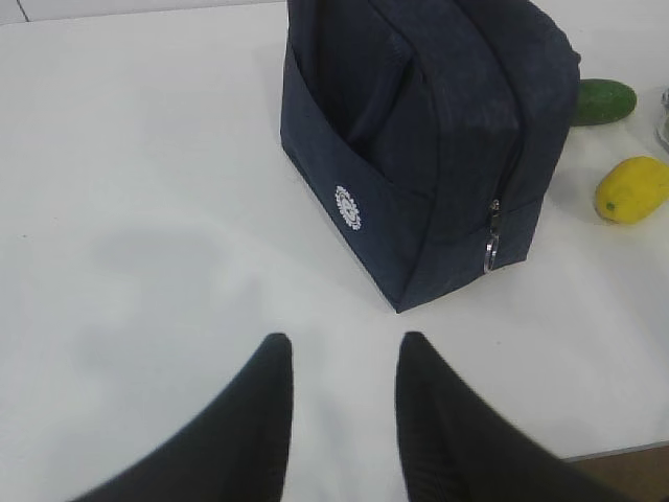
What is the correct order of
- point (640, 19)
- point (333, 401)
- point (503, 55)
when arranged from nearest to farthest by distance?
1. point (503, 55)
2. point (333, 401)
3. point (640, 19)

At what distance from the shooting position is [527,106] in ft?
0.919

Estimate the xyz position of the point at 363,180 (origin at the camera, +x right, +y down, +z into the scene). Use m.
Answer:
(0.020, -0.036, 0.343)

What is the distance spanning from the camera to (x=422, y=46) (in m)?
0.270

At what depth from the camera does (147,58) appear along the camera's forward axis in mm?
576

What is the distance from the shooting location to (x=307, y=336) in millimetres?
384

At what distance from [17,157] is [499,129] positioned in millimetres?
431

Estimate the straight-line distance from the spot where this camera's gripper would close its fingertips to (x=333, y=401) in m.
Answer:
0.250

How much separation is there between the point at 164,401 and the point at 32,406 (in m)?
0.086

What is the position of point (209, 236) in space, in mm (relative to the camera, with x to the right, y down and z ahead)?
(-105, 2, 434)

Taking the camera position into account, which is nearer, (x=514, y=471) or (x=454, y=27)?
(x=514, y=471)

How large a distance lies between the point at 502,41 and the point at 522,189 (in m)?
0.100

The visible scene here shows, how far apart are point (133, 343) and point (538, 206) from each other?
1.012ft

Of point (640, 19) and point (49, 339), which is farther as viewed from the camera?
point (640, 19)

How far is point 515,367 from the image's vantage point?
1.231 feet

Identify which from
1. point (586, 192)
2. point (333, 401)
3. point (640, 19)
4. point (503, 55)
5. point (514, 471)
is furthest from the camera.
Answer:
point (640, 19)

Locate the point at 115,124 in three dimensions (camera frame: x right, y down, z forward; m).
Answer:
(-0.215, -0.108, 0.510)

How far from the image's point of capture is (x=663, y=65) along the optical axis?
23.81 inches

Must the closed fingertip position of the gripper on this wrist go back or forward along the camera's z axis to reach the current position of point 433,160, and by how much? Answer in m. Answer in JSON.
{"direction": "forward", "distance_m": 0.166}

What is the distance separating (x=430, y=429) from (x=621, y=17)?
0.746m

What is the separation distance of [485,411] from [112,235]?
1.330 ft

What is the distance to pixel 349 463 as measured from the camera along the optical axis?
13.08 inches

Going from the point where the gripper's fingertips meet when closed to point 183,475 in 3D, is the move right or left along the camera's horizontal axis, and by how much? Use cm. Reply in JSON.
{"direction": "left", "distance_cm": 2.2}

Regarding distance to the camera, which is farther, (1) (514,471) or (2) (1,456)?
(2) (1,456)

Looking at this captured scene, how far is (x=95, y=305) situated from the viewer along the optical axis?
15.45 inches

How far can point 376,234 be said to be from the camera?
36.5cm

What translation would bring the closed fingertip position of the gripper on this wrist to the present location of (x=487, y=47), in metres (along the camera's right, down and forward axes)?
(0.080, -0.132, 0.157)
